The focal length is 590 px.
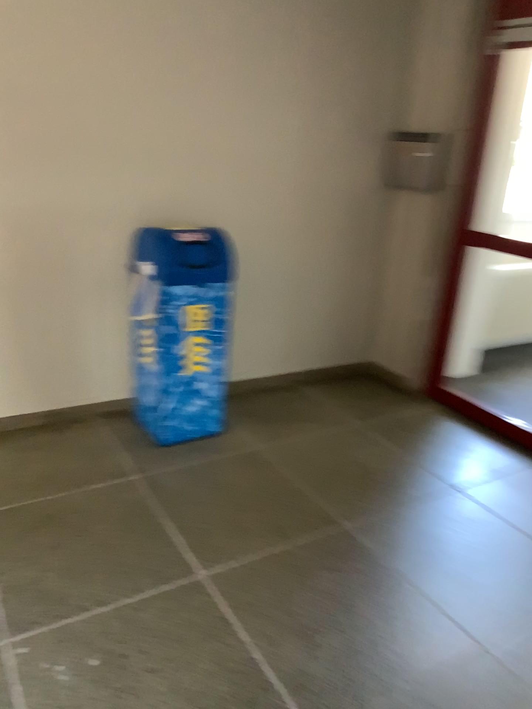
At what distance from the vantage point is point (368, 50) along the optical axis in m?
3.55

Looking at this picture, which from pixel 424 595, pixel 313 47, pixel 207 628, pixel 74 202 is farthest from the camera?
pixel 313 47

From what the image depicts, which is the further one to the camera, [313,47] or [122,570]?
[313,47]

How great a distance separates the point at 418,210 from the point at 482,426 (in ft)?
4.54

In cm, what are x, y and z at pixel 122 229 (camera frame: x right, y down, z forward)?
(-73, -59, 301)

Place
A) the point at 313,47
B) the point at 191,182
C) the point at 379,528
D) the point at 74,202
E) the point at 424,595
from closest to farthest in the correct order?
the point at 424,595, the point at 379,528, the point at 74,202, the point at 191,182, the point at 313,47

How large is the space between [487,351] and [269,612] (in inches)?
93.3

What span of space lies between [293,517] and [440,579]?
635 mm

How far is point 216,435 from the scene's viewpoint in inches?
124

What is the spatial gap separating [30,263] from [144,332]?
659 mm

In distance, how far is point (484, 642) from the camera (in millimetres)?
1952

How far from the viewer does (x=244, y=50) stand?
3.19 meters

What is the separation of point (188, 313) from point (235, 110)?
1157mm

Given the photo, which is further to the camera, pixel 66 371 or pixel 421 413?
pixel 421 413

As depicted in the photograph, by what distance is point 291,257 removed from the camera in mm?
3574

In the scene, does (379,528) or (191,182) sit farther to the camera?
(191,182)

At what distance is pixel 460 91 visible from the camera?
3.36 metres

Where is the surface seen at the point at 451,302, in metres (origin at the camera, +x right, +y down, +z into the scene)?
(1.20, -0.29, 3.82)

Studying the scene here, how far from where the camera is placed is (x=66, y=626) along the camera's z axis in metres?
1.90

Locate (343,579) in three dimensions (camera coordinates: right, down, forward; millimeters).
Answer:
(292, 862, 2205)

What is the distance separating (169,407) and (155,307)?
0.50 metres

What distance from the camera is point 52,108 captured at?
8.90 feet

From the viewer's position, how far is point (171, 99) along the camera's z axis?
297 cm
